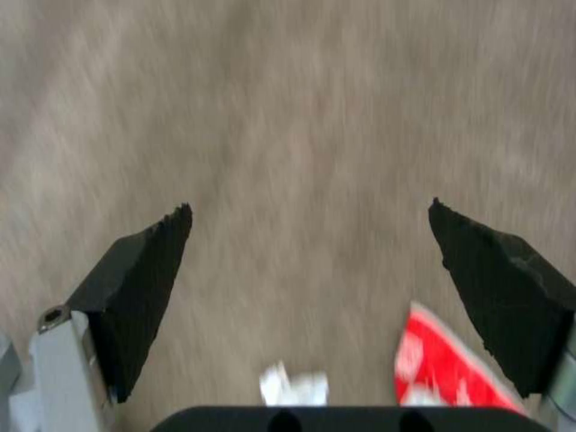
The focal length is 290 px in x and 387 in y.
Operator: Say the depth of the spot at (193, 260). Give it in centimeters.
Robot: Roughly 45.0 cm from the viewpoint.
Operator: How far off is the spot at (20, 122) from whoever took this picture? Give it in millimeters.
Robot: The spot at (20, 122) sits about 524 mm away.
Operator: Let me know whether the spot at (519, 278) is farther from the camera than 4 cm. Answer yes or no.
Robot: yes
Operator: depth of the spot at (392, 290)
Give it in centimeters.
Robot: Somewhere near 41.2 cm.
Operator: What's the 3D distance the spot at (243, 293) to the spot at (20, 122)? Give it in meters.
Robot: ~0.471 m
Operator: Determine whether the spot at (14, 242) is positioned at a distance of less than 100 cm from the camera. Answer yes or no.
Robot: yes
